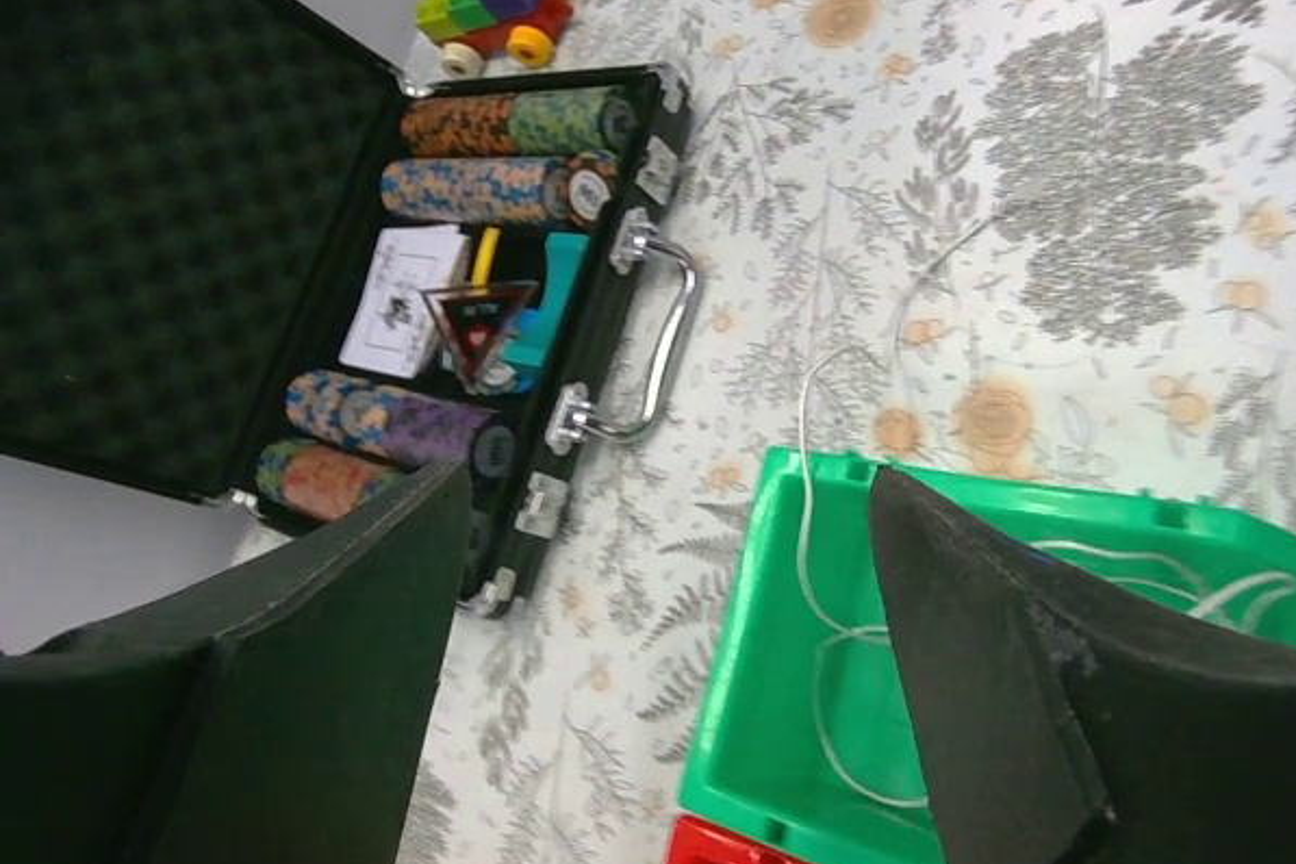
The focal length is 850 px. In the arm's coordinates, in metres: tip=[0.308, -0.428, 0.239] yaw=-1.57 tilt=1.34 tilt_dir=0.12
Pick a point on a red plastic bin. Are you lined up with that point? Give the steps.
Red plastic bin: pixel (710, 862)
Spot straight below the gripper: (951, 641)
Error right in the picture: about -0.064 m
Error up in the picture: about -0.070 m
Picture right, in the arm's axes = (cos(yaw), sin(yaw)) = (cos(-1.57), sin(-1.57)) = (0.001, -1.000)
Picture up, in the arm's axes = (-sin(yaw), cos(yaw)) = (1.000, 0.001)
Move = error right * picture right + error up * picture up = -0.064 * (0.001, -1.000) + (-0.070) * (1.000, 0.001) = (-0.070, 0.064) m
Goal = tip + move = (0.308, -0.428) + (-0.070, 0.064) = (0.238, -0.364) m
Distance to move = sqrt((-0.070)^2 + 0.064^2) = 0.095 m
Lined up (within 0.02 m)? 0.095 >= 0.02, so no
